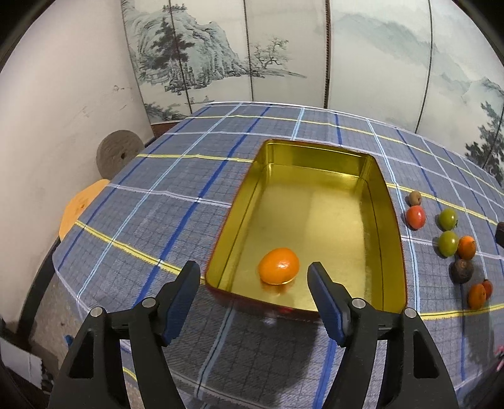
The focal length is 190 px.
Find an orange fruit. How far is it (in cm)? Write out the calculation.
Pixel: (279, 266)
Opposite edges: (258, 266), (299, 266)
Apparent span = 299 - 258 = 41 px
Physical span ≈ 3.9 cm
Depth = focal length × physical span / apparent span = 190 × 3.9 / 41 = 18.1 cm
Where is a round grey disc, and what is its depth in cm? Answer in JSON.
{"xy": [117, 153], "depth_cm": 118.8}
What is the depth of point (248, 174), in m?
0.228
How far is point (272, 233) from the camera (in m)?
0.227
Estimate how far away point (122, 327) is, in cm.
5.7
